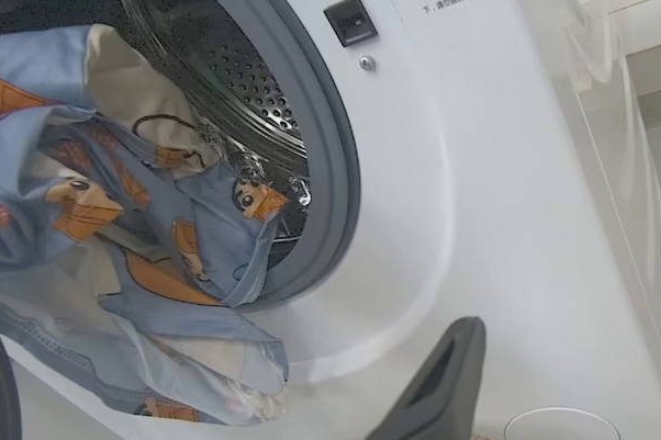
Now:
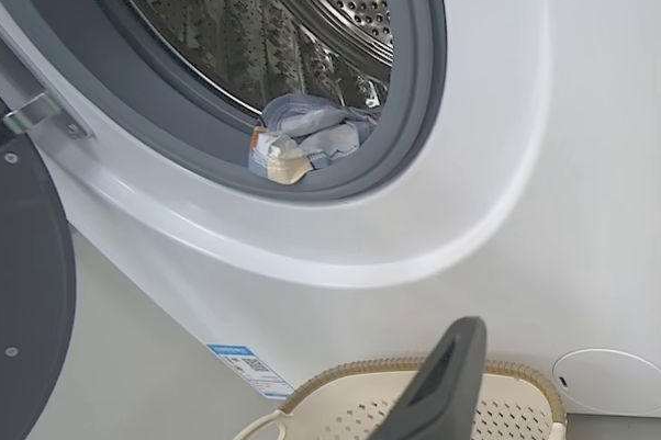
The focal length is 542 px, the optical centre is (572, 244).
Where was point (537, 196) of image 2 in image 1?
[459, 277]
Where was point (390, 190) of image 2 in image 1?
[323, 287]
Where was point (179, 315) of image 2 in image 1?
[127, 435]
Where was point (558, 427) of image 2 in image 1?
out of view
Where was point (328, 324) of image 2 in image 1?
[279, 423]
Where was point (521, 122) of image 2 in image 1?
[434, 213]
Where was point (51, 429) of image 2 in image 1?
out of view
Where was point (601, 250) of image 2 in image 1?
[526, 317]
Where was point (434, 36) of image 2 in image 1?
[345, 149]
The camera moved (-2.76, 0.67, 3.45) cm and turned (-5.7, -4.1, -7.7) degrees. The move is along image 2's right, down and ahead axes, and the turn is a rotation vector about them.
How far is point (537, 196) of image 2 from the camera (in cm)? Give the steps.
Same point in image 1: (459, 277)
Lens distortion: small
With the camera's turn undone = (459, 277) rotated by (5.7, 4.1, 7.7) degrees = (499, 210)
Disparity in x = 499 - 537 = -38 px
Pixels from centre = 499 - 572 = -73 px
Depth = (focal length × move right - pixels from centre × move ahead) / disparity = (542 × (-2.76) - (-73) × 3.45) / (-38) = (-1495.92 - (-251.85)) / (-38) = -1244.07 / (-38) = 32.7 cm
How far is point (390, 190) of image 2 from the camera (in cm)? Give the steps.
Same point in image 1: (323, 287)
Lens distortion: small
With the camera's turn undone = (323, 287) rotated by (5.7, 4.1, 7.7) degrees = (369, 202)
Disparity in x = 369 - 390 = -21 px
Pixels from centre = 369 - 572 = -203 px
Depth = (focal length × move right - pixels from centre × move ahead) / disparity = (542 × (-2.76) - (-203) × 3.45) / (-21) = (-1495.92 - (-700.35)) / (-21) = -795.57 / (-21) = 37.9 cm
